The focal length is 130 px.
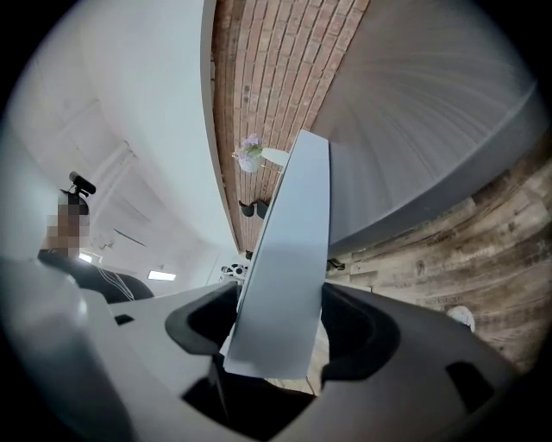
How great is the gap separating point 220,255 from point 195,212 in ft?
8.792

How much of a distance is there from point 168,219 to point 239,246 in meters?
2.078

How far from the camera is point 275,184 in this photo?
122.8cm

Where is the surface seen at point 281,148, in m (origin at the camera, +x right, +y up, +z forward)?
(0.034, 0.530, 0.881)

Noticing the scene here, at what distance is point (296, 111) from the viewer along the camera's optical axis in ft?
2.069

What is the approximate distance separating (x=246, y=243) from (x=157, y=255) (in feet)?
7.767

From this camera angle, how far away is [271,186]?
127.6cm

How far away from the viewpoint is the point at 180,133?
765mm

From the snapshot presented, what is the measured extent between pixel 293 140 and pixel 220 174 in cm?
81.5

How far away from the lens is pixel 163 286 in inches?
118.19

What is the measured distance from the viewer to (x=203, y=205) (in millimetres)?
1761

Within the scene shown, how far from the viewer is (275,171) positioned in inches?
43.05

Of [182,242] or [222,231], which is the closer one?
[222,231]

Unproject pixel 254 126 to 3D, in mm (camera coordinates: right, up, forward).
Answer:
(-159, 655, 777)

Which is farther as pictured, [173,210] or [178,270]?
[178,270]

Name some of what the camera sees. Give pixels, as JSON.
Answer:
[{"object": "folder", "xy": [290, 259]}]

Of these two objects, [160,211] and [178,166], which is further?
[160,211]

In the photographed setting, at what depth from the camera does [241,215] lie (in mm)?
2024
